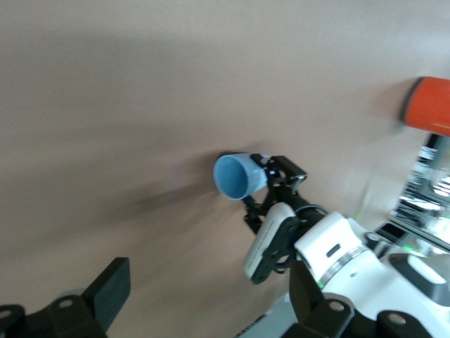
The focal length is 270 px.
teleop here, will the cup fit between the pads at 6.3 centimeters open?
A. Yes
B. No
B.
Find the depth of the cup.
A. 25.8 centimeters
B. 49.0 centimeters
B.
